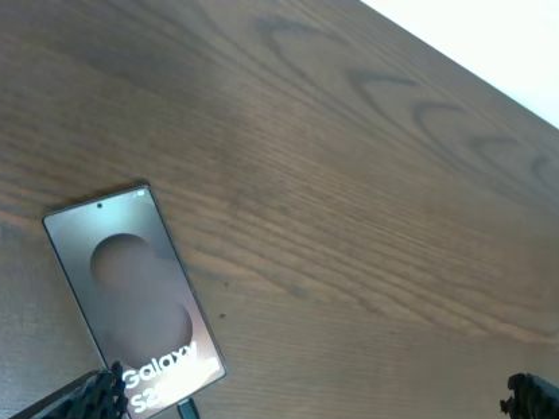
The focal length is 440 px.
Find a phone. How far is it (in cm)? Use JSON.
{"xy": [117, 256], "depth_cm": 31.9}
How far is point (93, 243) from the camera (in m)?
0.311
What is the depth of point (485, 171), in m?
0.587
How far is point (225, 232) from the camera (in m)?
0.377
